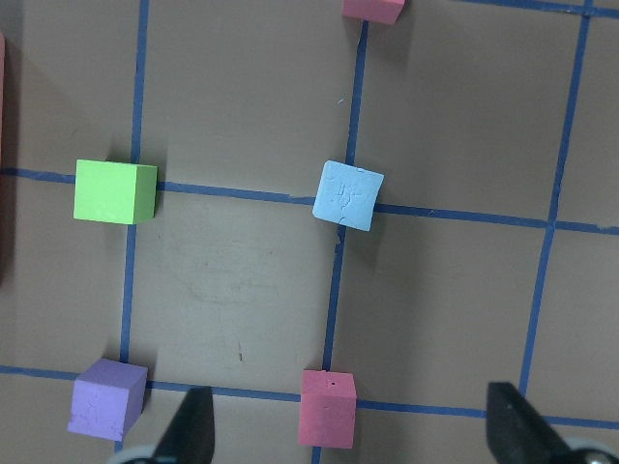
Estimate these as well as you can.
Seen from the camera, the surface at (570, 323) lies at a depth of 0.538 m.
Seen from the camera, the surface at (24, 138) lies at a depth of 0.507 m.
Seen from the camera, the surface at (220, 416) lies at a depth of 0.549 m.
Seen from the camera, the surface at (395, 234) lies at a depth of 0.524 m.
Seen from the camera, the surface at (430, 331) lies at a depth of 0.538 m.
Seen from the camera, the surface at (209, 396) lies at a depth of 0.145 m.
